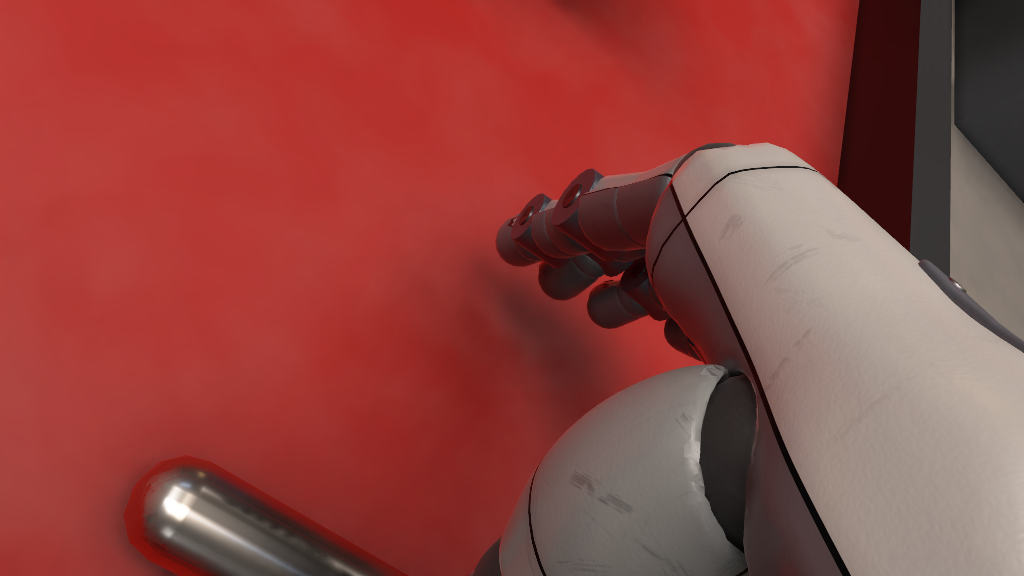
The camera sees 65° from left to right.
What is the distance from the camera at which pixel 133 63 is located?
0.203 meters

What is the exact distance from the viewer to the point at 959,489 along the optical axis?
2.79 inches

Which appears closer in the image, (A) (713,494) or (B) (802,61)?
(A) (713,494)

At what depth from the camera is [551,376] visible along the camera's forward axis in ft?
0.826

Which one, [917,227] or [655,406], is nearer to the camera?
[655,406]

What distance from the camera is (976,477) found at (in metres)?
0.071

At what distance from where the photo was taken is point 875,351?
0.085m

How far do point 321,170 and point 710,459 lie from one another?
160 millimetres

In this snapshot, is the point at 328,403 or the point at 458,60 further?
the point at 458,60

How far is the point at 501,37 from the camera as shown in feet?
0.943

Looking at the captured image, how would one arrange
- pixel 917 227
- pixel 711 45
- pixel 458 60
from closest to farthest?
pixel 458 60 < pixel 917 227 < pixel 711 45

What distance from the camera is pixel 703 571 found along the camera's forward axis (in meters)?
0.097

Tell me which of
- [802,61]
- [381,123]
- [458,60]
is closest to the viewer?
[381,123]

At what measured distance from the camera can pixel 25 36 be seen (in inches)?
7.44

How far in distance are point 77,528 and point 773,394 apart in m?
0.144

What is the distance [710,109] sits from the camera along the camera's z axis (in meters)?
0.354

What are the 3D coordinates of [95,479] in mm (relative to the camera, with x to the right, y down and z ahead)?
(-87, 40, 169)

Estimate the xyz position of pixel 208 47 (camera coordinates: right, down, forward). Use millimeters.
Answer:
(-82, -65, 217)

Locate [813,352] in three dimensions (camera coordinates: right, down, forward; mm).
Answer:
(34, 7, 90)

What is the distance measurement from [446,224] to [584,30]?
119 mm

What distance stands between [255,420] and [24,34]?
105 millimetres

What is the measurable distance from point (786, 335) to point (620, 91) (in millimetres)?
239

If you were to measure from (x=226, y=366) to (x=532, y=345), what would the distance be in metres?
0.095
